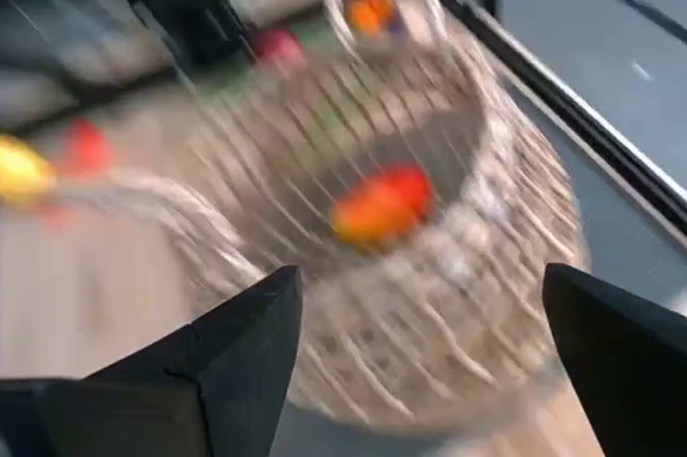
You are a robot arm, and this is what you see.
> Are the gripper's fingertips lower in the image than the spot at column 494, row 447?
no
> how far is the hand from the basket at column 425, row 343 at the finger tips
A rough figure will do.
roughly 18 cm
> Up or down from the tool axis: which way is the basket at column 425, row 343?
down
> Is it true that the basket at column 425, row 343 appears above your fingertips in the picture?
no
